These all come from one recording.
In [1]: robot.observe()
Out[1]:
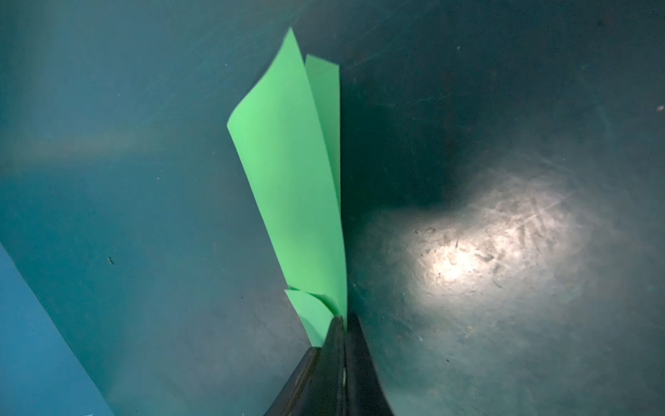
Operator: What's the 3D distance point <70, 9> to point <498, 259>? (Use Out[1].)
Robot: roughly 352 millimeters
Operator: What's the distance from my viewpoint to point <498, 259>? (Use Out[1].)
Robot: roughly 119 millimeters
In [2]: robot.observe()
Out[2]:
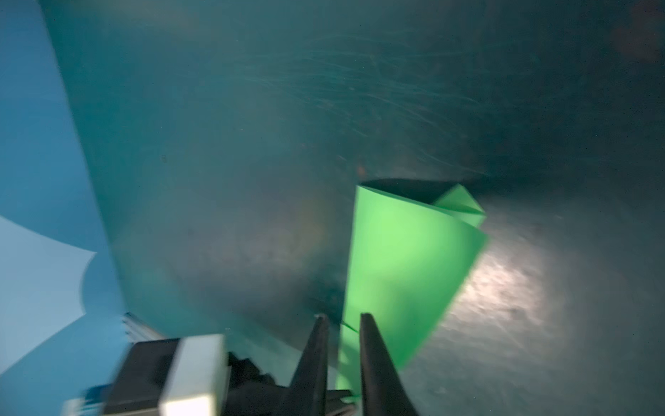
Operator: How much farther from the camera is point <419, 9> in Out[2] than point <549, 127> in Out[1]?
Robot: 27 millimeters
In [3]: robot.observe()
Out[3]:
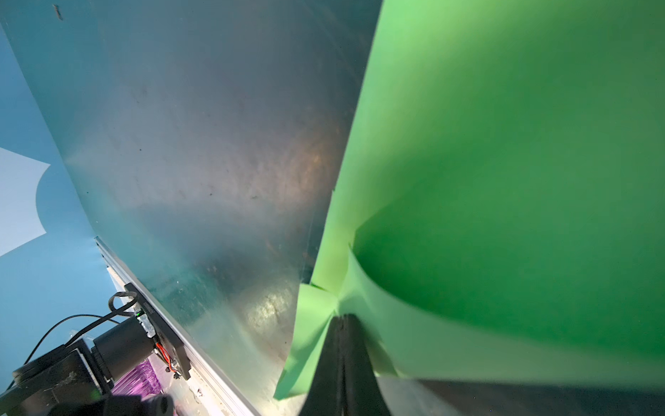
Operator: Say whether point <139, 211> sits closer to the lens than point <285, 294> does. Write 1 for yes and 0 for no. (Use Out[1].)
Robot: 0
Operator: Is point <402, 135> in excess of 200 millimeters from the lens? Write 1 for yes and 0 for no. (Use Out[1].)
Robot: 0
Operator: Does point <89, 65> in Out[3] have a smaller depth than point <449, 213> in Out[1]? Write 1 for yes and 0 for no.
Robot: 0
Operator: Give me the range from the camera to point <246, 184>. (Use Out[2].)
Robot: roughly 237 millimeters
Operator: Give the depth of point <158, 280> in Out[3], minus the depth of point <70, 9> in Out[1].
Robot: 99 millimeters
